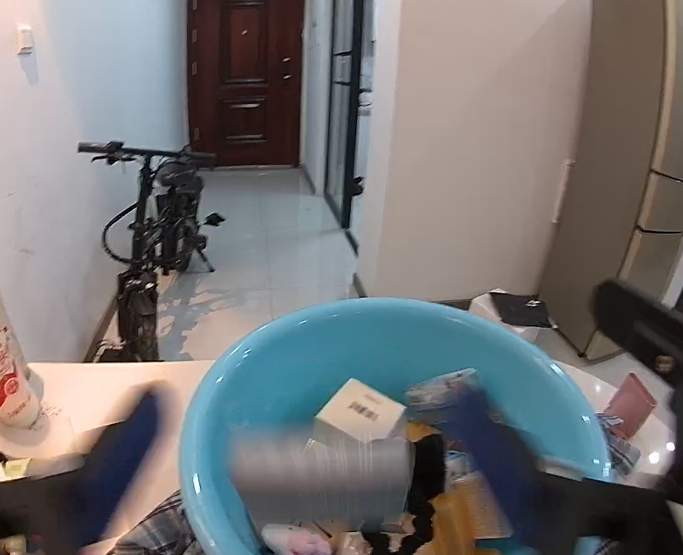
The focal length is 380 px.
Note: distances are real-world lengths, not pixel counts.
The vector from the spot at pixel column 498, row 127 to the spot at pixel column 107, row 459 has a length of 164 centimeters.
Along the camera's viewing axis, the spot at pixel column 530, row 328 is 147 centimeters out.
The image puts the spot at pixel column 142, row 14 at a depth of 168 centimeters.
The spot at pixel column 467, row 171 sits 147 centimeters from the camera.
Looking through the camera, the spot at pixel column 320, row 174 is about 324 centimeters away.
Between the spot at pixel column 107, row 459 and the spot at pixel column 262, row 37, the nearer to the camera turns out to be the spot at pixel column 107, row 459.
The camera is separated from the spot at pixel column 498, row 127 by 139 centimeters.
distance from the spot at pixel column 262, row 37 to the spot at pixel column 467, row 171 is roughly 282 centimeters
